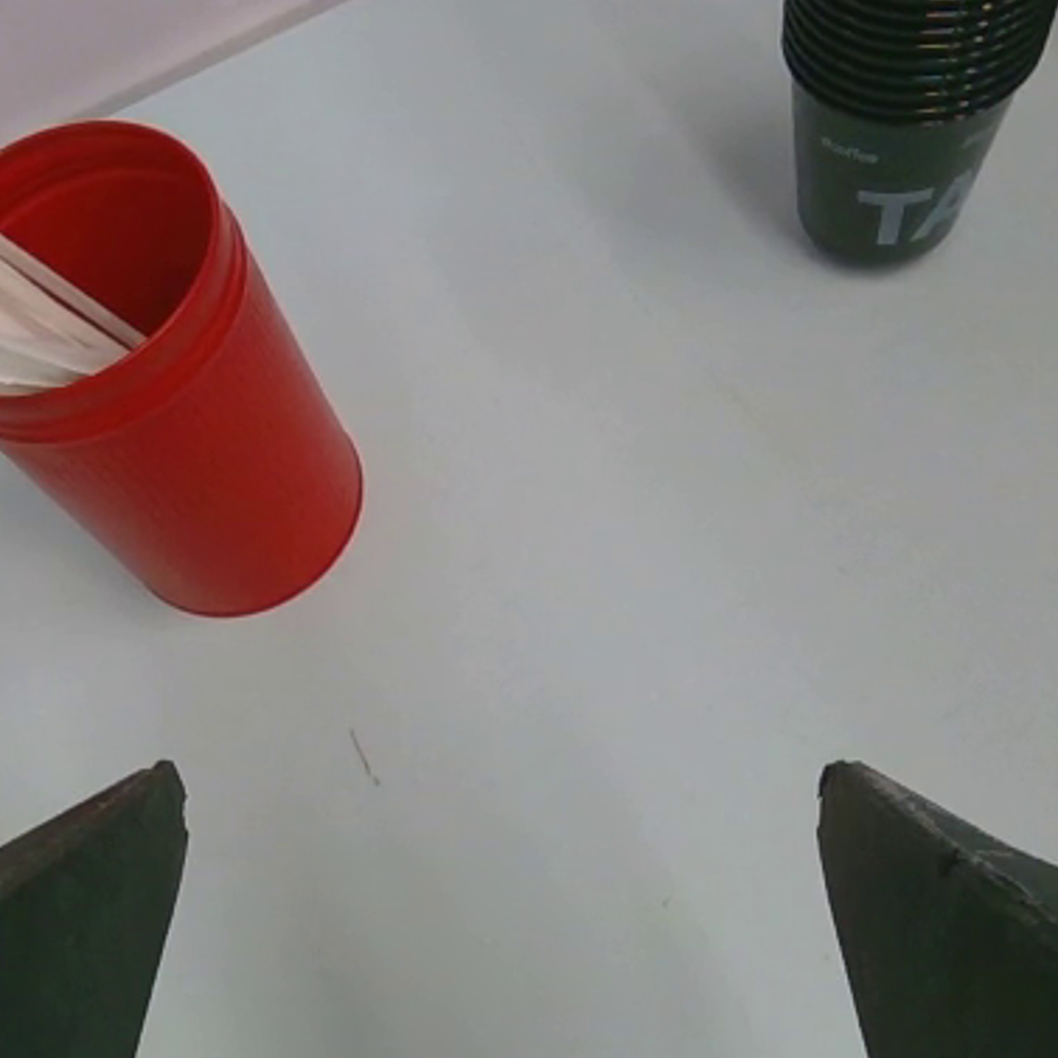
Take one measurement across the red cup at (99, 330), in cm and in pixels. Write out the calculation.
Real size ≈ 17.9 cm
Edge pixels: (6, 150), (246, 614)
Apparent size = sqrt((246 - 6)^2 + (614 - 150)^2) = 522 px
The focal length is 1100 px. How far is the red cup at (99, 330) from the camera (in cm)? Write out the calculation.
Depth = focal length * real size / apparent size = 1100 * 17.9 / 522 = 37.7 cm
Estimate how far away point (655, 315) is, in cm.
46.7
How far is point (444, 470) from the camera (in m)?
0.46
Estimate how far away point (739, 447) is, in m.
0.44
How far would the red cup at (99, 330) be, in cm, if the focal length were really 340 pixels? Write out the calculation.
Depth = focal length * real size / apparent size = 340 * 17.9 / 522 = 11.7 cm
